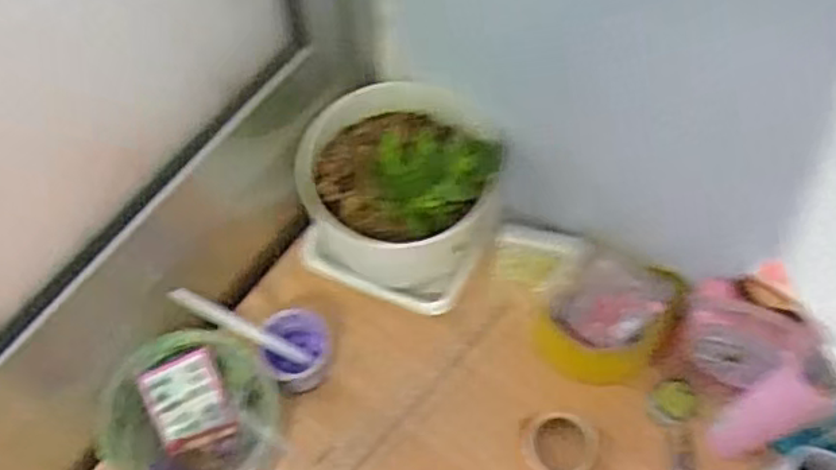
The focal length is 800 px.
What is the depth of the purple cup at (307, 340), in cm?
60.6
